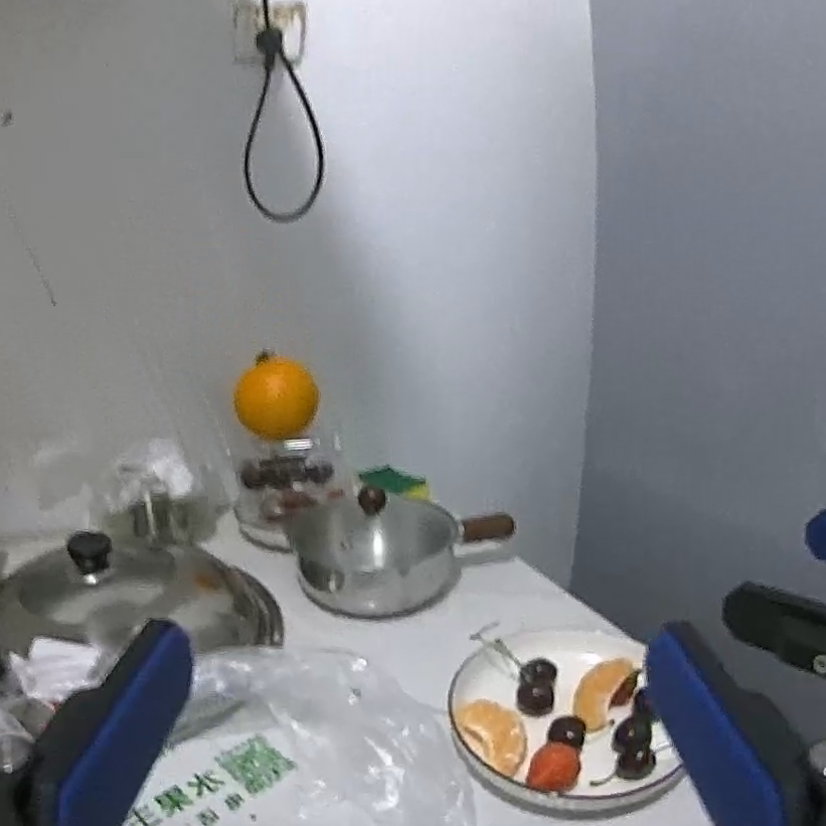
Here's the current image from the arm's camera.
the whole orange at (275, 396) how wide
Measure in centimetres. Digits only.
9.1
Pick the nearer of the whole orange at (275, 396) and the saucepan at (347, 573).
saucepan
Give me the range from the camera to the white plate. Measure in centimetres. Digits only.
46.0
